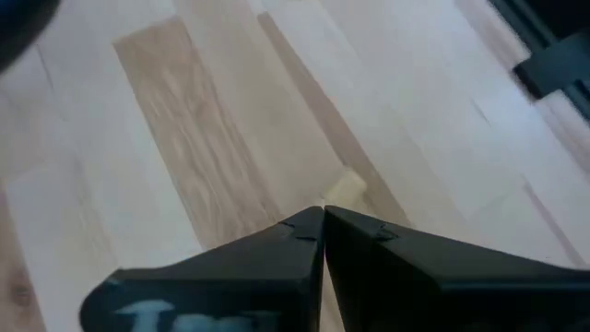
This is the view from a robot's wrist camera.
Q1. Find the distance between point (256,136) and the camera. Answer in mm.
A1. Depth: 176 millimeters.

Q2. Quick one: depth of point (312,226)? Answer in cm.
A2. That's 7.8 centimeters.

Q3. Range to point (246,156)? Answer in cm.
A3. Roughly 17.4 centimeters from the viewpoint.

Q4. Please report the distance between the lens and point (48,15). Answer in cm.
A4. Roughly 19.5 centimeters.

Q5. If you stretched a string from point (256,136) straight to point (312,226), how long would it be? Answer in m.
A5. Straight line: 0.108 meters.

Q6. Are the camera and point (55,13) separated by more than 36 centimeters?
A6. No.

